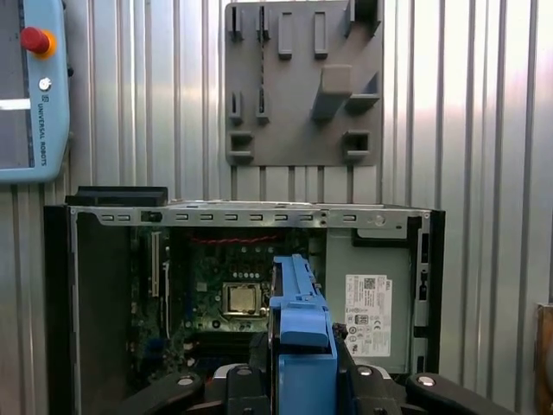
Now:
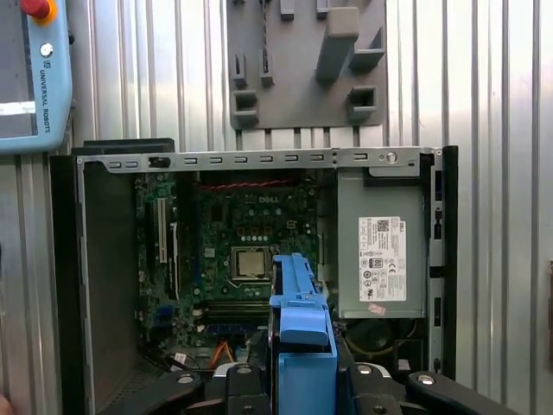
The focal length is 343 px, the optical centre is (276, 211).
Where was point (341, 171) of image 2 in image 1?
[330, 230]
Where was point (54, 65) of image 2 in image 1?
[53, 99]
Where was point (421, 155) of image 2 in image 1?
[408, 218]
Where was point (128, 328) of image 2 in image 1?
[119, 361]
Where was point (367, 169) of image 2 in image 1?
[355, 229]
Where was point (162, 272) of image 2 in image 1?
[154, 305]
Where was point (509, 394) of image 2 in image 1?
out of view
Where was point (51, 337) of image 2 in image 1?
[43, 363]
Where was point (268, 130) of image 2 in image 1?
[262, 167]
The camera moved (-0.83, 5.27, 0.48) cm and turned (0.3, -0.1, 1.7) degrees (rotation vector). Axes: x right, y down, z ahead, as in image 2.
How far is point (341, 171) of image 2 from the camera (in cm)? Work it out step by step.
In image 1: (330, 230)
Lens distortion: small
Corrected for the turn = (330, 230) rotated by (-0.3, 0.1, -1.7) degrees = (331, 230)
Parallax in y = 230 - 171 = 59 px
Pixels from centre = 230 - 211 = 19 px
Depth = (focal length · move down - pixels from centre · move ahead) / parallax = (343 · 5.27 - 19 · 0.48) / 59 = (1807.61 - 9.12) / 59 = 1798.49 / 59 = 30.5 cm
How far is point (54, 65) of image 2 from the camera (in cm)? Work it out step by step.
In image 1: (53, 99)
Lens distortion: small
Corrected for the turn = (53, 99) rotated by (-0.3, 0.1, -1.7) degrees = (51, 108)
Parallax in y = 108 - 65 = 43 px
Pixels from centre = 108 - 211 = -103 px
Depth = (focal length · move down - pixels from centre · move ahead) / parallax = (343 · 5.27 - (-103) · 0.48) / 43 = (1807.61 - (-49.44)) / 43 = 1857.05 / 43 = 43.2 cm
